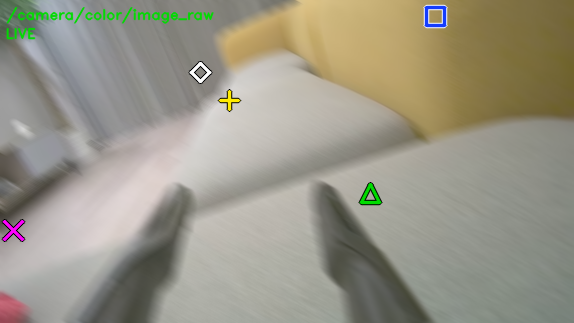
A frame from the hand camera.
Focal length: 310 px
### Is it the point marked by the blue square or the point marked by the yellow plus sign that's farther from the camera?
The point marked by the yellow plus sign is further.

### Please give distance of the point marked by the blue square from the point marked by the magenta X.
It's about 254 centimeters.

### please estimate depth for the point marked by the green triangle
Its depth is about 36 centimeters.

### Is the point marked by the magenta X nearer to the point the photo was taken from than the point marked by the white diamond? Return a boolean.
true

